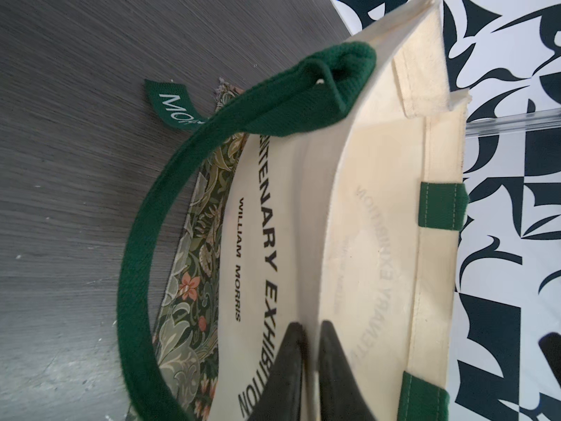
Compute the depth of the surface at [546, 95] in camera coordinates. Give it in inches. Leave out the unit. -> 20.6
Which lies at a shorter distance from the camera: the surface at [385, 328] or the surface at [520, 61]? -> surface at [385, 328]
Depth of the surface at [511, 386] from the viewer, in inches? Leave out the unit. -> 20.5
What's the z-distance of the surface at [547, 306] from the camera, in inches? Leave out the unit. -> 19.9
Is the distance from the camera to the surface at [329, 339] smaller than the distance from the camera to the surface at [197, 263]? -> Yes.
